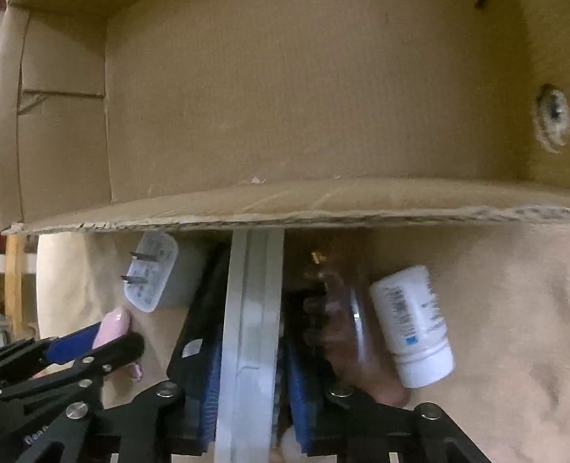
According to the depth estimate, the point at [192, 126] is 6.9 inches from the camera.
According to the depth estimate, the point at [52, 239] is 9.7 inches from the camera.
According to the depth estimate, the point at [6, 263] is 38.5 inches from the camera.
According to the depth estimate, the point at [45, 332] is 9.2 inches from the camera.
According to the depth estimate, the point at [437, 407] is 2.5 inches from the camera.
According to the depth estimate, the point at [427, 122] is 4.9 inches from the camera.
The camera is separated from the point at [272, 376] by 3.6 inches.
